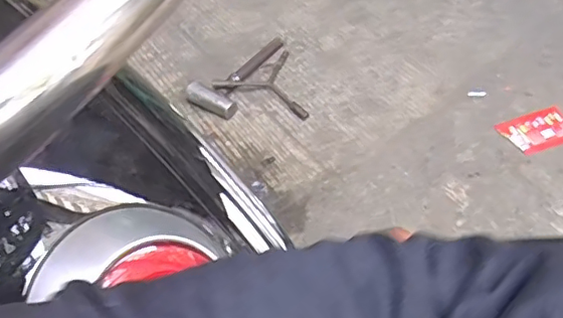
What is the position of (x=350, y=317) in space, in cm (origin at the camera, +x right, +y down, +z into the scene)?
(3.0, 7.0, 24.7)

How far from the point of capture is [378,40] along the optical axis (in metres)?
1.43

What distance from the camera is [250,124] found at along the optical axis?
4.209ft

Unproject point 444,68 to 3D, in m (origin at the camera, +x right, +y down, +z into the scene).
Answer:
(0.396, -0.218, 1.358)

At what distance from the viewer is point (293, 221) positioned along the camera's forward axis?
3.775 feet

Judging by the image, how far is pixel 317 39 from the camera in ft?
4.80

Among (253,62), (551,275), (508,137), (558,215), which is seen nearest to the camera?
(551,275)

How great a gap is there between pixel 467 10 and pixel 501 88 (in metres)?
0.29

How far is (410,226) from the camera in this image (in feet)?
3.50

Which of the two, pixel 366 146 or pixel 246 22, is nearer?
pixel 366 146

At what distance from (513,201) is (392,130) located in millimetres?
298

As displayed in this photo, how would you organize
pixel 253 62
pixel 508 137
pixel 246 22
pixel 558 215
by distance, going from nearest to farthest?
pixel 558 215
pixel 508 137
pixel 253 62
pixel 246 22

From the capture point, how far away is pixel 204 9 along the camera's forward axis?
1.71 metres

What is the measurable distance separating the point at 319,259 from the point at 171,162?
0.622 ft

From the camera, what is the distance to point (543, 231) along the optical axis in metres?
1.06

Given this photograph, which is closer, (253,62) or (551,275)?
(551,275)

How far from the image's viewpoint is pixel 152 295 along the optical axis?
0.779 ft

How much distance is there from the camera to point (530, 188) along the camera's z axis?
1.13m

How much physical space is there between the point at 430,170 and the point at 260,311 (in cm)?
100.2

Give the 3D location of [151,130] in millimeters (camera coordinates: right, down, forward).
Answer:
(-99, -22, 425)

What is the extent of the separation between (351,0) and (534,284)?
1.41m

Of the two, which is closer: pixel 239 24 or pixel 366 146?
pixel 366 146

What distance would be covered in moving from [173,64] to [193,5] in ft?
0.92
